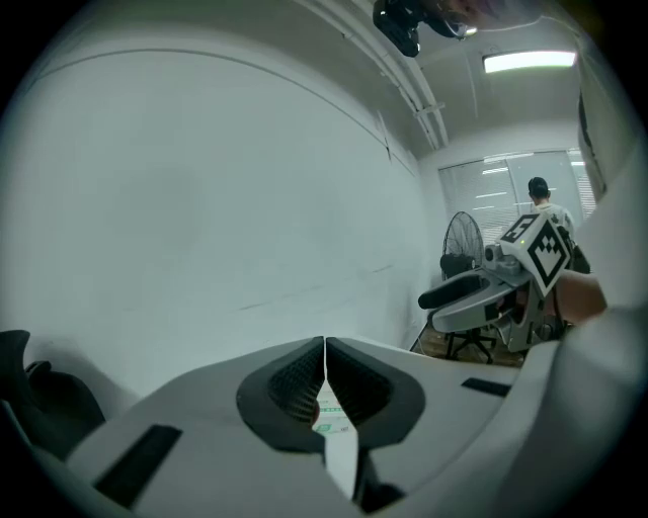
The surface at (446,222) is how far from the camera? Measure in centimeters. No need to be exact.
187cm
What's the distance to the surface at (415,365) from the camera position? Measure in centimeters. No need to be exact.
6cm
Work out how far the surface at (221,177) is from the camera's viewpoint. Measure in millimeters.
376mm
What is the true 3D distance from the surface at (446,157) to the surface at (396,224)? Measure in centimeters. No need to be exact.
195cm
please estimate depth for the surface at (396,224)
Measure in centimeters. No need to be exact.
115cm
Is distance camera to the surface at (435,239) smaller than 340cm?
Yes
